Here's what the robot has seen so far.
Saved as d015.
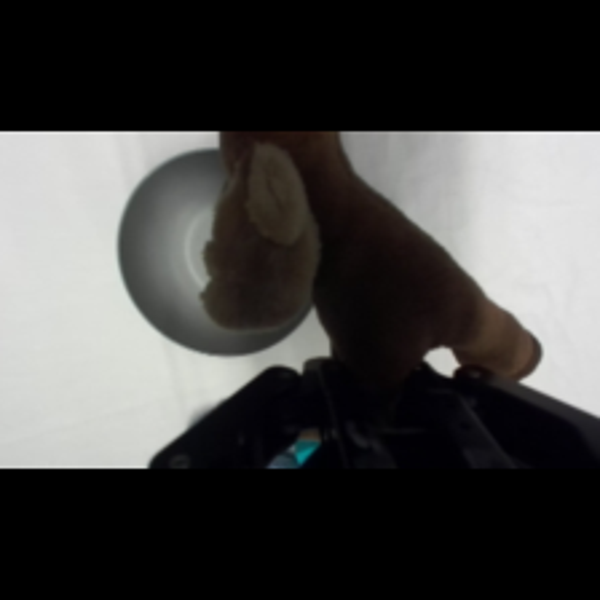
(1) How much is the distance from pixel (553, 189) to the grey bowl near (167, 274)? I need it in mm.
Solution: 402 millimeters
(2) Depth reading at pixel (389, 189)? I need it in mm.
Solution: 328 millimeters
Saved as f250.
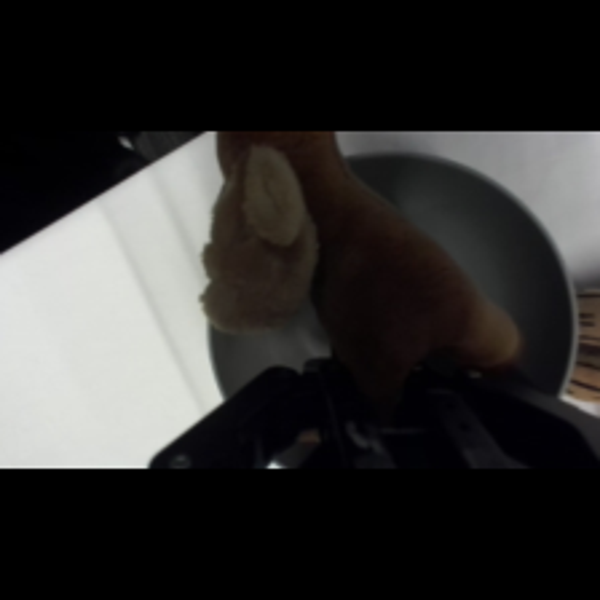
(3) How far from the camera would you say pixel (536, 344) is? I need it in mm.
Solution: 168 millimeters
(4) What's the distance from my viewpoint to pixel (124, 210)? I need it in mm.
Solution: 229 millimeters
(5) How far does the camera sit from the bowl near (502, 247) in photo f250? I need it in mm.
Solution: 174 millimeters
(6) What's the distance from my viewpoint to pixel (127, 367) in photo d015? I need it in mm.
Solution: 361 millimeters
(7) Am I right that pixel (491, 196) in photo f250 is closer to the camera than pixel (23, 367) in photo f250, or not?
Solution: yes
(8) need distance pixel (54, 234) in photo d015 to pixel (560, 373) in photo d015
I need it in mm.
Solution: 575 millimeters
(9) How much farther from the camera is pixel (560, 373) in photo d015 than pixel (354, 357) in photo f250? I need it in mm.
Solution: 257 millimeters
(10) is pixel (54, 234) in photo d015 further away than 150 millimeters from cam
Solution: yes
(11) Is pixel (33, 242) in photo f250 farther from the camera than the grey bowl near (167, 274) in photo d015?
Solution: no
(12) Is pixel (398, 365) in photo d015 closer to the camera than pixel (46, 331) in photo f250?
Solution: yes
